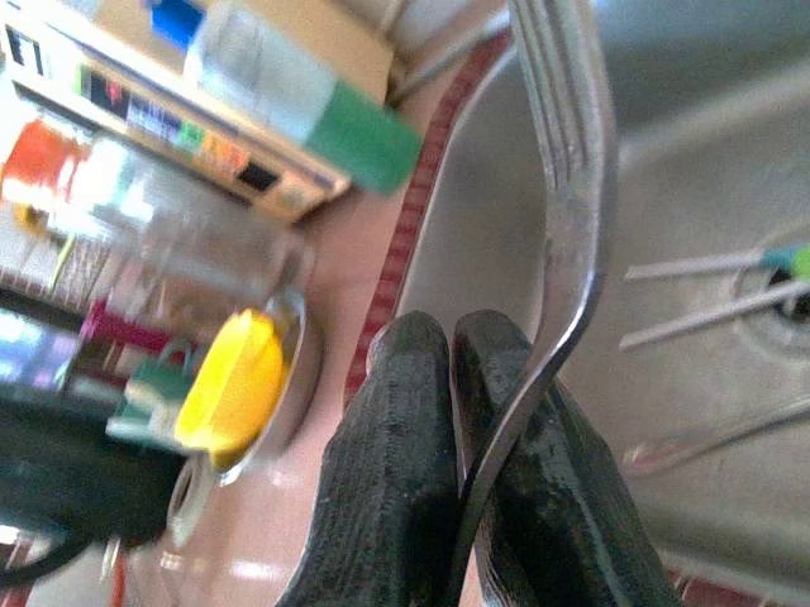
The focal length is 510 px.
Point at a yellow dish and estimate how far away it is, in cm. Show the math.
Pixel: (229, 405)
Edge pixels: (207, 449), (271, 321)
Span in the image = sqrt((271 - 207)^2 + (449 - 321)^2) = 143 px
Real span ≈ 11.0 cm
Depth = focal length * real span / span in the image = 510 * 11.0 / 143 = 39.2 cm
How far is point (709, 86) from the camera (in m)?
0.335
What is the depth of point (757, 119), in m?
0.329
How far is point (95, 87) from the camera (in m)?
0.402
